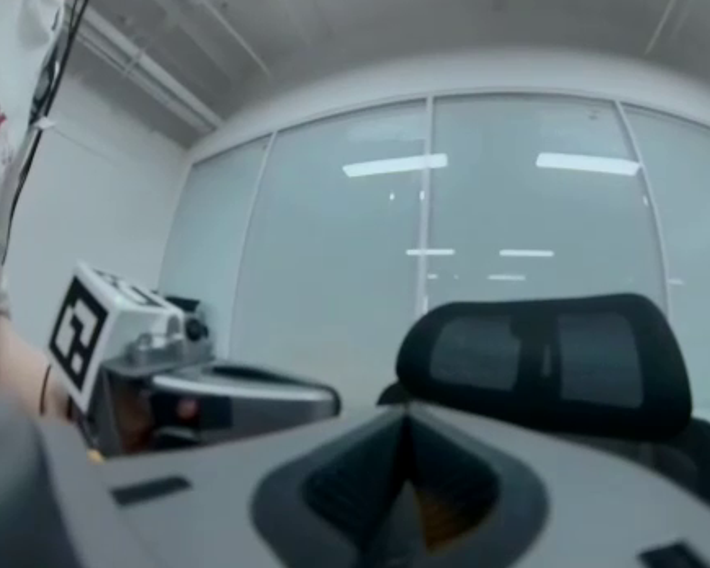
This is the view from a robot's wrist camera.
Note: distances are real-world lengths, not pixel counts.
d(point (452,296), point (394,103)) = 116.9cm.
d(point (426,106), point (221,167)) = 159.1cm.
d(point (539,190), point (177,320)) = 121.6cm.
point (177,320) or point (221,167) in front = Point (177,320).
